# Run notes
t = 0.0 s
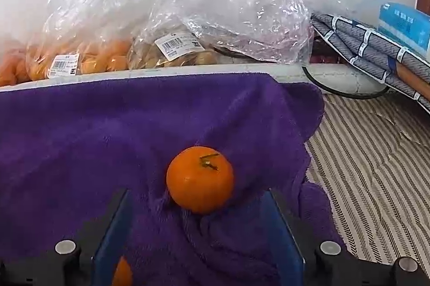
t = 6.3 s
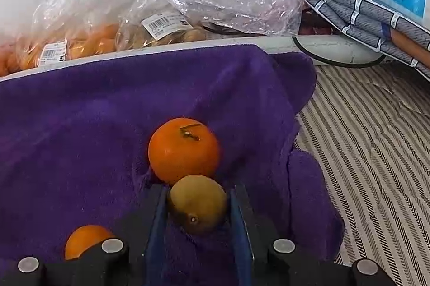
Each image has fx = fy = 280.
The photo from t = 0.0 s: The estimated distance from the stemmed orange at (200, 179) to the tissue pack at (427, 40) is 300mm.
